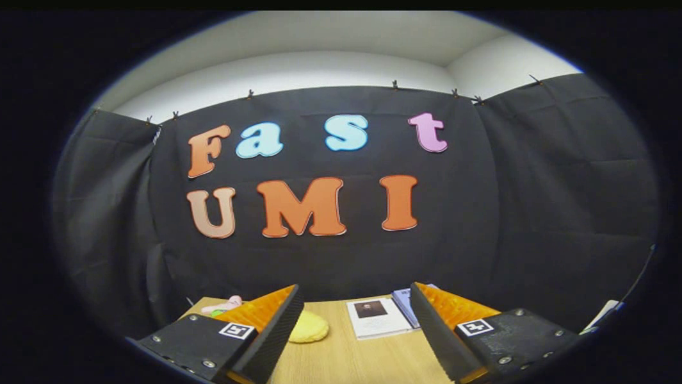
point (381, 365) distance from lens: 14 inches.
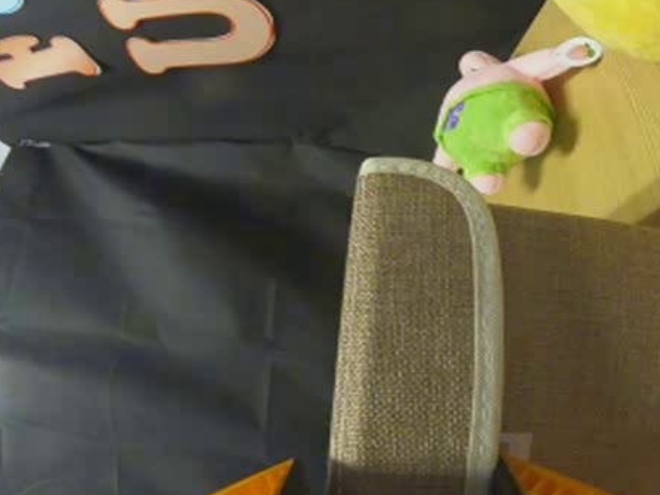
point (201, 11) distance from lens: 29 inches.
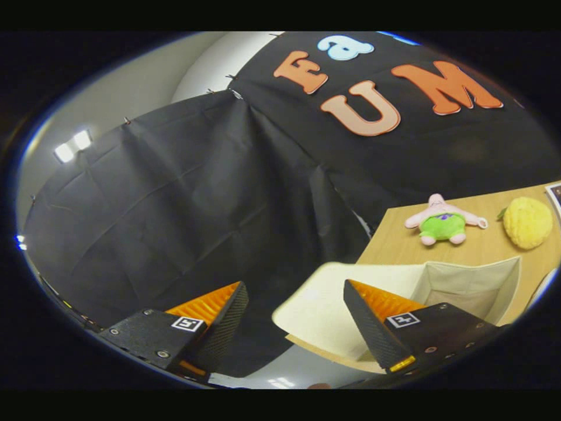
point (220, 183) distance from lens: 31 inches.
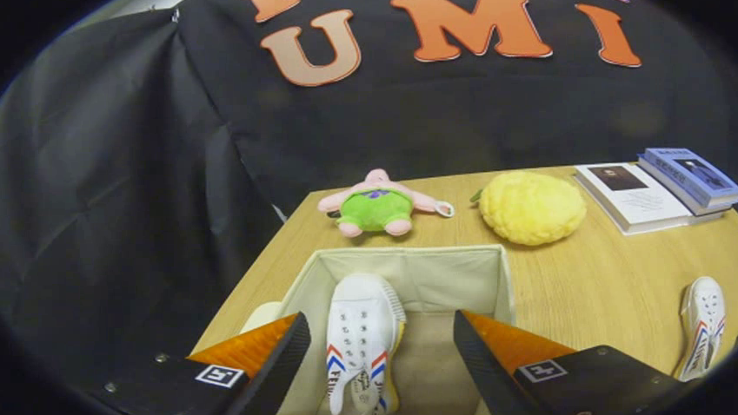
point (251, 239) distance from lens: 41 inches.
